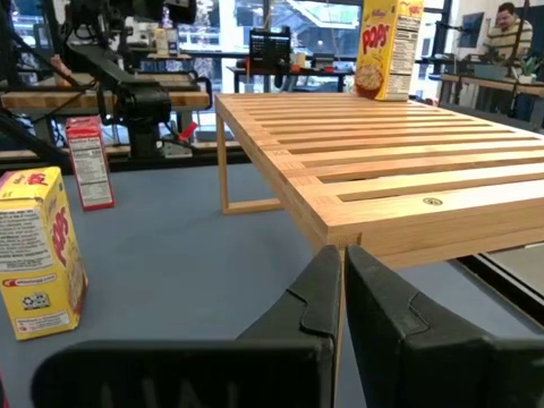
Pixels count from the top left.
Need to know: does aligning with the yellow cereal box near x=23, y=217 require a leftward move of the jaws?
yes
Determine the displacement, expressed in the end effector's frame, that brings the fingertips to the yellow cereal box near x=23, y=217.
left by 21.8 cm, down by 4.6 cm and forward by 14.4 cm
